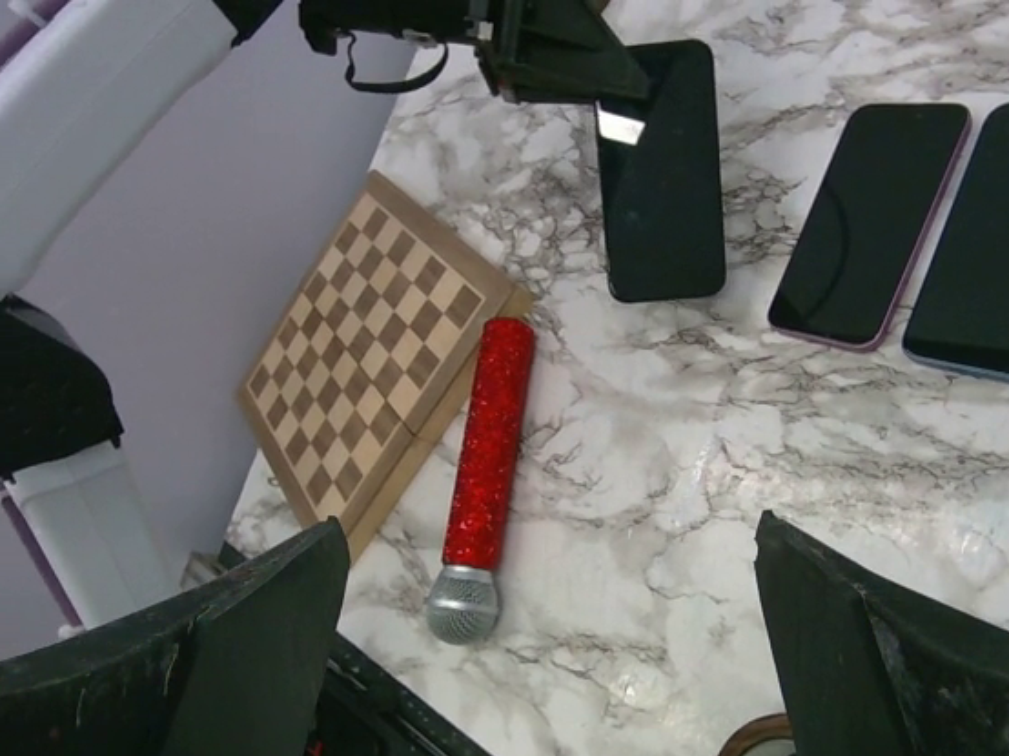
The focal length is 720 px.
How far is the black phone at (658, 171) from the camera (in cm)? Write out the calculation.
Physical size ≈ 14.6 cm
Opposite edges: (651, 44), (667, 299)
Apparent size = √((667 − 651)² + (299 − 44)²) = 256 px
Depth = focal length × physical size / apparent size = 720 × 14.6 / 256 = 41.1 cm
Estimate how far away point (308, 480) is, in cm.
64.6
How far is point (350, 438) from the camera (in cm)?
62.2
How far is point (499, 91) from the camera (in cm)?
43.2
